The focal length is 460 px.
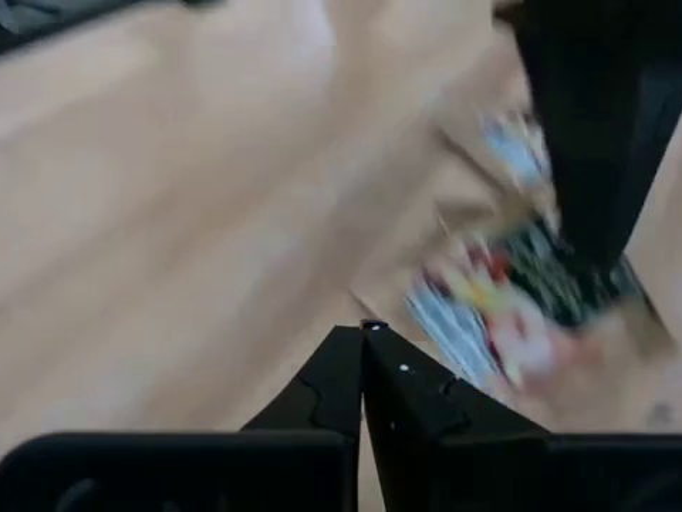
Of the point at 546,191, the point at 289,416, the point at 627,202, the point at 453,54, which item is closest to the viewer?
the point at 289,416

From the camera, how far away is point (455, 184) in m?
0.202

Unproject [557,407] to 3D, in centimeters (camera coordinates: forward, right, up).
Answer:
(14.6, 6.7, -4.7)

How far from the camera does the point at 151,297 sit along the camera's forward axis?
14.1cm

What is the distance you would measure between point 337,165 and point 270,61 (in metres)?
0.080

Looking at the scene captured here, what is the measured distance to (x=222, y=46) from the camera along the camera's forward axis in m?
0.235

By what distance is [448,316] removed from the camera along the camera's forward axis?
0.149m

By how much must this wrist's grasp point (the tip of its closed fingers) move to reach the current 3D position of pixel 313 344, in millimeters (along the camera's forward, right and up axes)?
(33, -13, -9)

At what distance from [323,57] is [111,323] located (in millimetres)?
180

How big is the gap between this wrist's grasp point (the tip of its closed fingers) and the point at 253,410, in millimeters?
41

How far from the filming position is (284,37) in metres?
0.252

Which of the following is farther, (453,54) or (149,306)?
(453,54)

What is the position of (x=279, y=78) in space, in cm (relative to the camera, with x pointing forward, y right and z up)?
(22.7, -3.1, 8.8)

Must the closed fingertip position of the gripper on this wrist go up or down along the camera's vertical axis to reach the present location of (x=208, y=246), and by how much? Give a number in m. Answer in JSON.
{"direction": "up", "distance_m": 0.022}

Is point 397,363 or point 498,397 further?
point 498,397

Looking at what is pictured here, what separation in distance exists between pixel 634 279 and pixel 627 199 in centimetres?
7.5

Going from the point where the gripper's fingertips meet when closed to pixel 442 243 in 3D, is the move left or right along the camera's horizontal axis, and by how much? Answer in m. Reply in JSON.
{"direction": "right", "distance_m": 0.032}

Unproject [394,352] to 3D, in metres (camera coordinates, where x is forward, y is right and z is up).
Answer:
(0.087, 0.010, -0.018)

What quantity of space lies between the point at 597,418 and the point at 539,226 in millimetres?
67

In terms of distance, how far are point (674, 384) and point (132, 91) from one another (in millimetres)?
239

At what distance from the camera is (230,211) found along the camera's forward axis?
0.169 meters

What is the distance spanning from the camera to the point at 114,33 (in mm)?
225

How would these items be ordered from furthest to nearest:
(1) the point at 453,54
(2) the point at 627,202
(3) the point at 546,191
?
(1) the point at 453,54, (3) the point at 546,191, (2) the point at 627,202

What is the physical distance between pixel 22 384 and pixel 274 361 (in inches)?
2.69

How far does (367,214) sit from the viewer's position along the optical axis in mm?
181

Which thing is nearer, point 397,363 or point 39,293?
point 397,363

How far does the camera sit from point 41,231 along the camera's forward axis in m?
0.147
